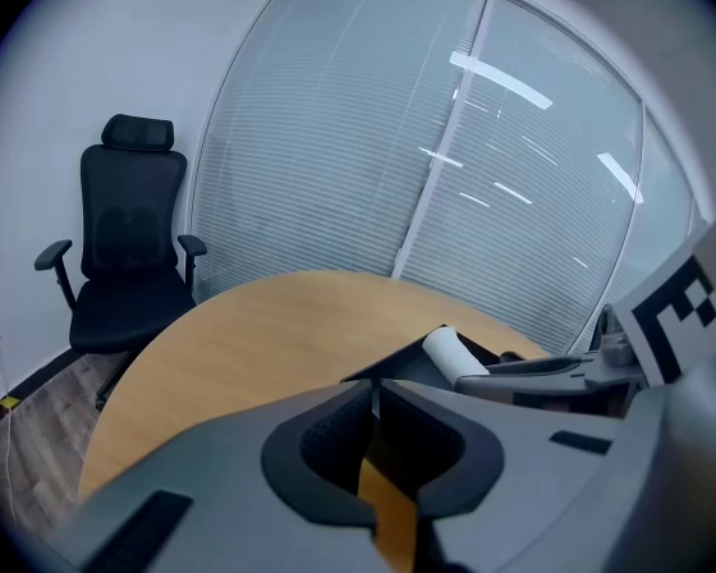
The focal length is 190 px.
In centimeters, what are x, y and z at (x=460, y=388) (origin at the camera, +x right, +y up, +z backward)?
(7.7, -7.8, -12.4)

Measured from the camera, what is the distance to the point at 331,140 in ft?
2.005

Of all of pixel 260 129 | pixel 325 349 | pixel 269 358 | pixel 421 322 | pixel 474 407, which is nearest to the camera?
pixel 474 407

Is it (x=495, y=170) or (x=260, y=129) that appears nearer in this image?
(x=495, y=170)

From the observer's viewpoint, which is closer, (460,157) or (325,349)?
(325,349)

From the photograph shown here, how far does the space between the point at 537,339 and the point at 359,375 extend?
1033 mm

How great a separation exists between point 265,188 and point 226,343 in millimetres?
724

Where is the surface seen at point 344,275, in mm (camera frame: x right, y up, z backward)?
(-40, 32, -565)

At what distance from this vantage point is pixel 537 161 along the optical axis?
1.570ft

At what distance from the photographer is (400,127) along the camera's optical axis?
0.555 meters

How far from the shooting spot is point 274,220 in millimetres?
750

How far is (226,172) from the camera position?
0.715 meters

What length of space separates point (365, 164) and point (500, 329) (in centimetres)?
74.4

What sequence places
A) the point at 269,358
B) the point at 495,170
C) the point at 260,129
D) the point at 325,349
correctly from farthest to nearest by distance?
the point at 260,129 > the point at 495,170 > the point at 325,349 > the point at 269,358

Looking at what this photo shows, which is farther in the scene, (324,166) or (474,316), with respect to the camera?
(324,166)

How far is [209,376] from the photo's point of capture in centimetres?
16.0

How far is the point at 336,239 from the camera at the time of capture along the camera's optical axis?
730 mm

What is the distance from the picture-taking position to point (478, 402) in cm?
6.6

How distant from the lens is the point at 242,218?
0.772 meters

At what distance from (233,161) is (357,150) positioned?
0.557m

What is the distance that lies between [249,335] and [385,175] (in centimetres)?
64.3

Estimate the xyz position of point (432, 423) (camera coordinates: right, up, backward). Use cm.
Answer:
(2.8, -5.4, -6.2)

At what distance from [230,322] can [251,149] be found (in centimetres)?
80.7
